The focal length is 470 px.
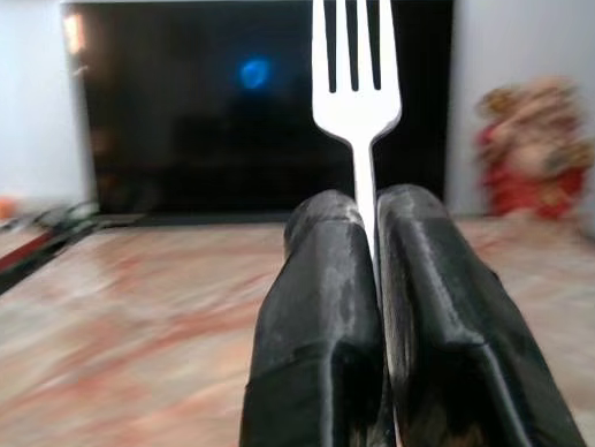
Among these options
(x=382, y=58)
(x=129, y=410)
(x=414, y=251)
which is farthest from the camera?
(x=129, y=410)

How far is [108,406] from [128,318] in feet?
0.512

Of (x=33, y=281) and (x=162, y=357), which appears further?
(x=33, y=281)

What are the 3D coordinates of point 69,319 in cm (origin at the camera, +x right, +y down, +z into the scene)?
(-26.0, 10.9, 52.3)

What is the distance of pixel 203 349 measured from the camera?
0.456 meters

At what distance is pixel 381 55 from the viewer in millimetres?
128

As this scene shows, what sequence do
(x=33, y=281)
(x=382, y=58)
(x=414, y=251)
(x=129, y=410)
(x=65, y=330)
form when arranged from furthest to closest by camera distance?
(x=33, y=281)
(x=65, y=330)
(x=129, y=410)
(x=382, y=58)
(x=414, y=251)

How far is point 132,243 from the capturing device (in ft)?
2.687

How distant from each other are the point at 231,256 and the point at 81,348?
12.88 inches

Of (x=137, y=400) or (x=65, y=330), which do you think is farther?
(x=65, y=330)

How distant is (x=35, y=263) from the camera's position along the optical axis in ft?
2.896

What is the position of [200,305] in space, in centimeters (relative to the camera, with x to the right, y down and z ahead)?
(-11.5, 9.8, 54.8)

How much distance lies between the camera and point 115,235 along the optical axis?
0.857 m

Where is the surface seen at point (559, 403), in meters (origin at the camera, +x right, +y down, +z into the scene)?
(0.037, 0.025, 0.065)

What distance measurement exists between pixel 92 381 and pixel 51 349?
0.087 meters

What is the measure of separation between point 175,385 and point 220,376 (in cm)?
3.9

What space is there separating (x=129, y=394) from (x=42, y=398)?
0.241 feet

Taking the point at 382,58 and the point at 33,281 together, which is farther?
the point at 33,281

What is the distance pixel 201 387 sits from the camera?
397 mm

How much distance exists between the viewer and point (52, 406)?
0.377 m

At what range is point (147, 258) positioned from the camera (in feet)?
2.500

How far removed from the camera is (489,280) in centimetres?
7.0

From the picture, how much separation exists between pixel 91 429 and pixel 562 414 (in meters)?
0.368
